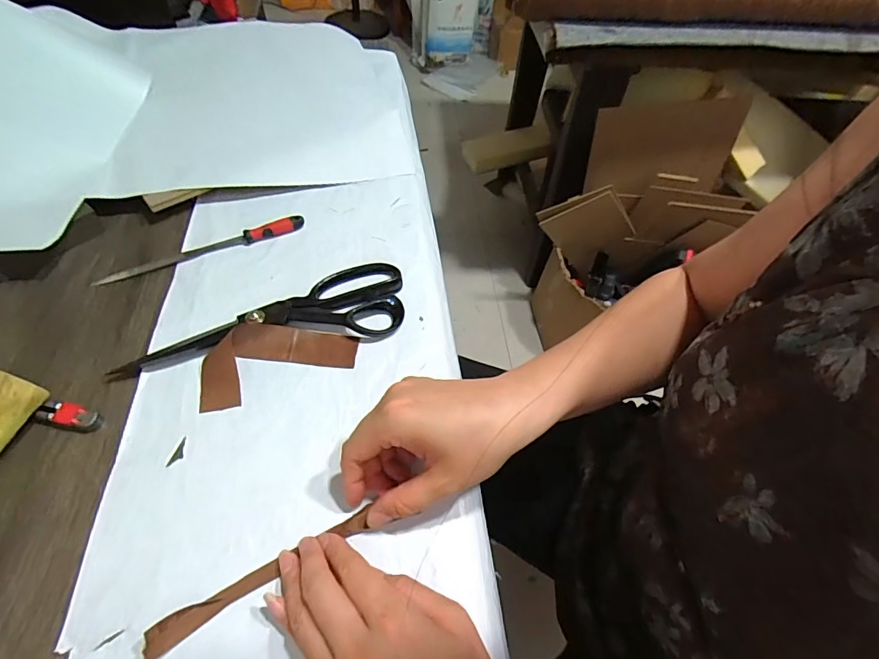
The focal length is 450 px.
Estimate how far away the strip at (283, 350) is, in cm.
37.5
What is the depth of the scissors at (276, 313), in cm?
40.1
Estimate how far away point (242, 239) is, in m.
0.436
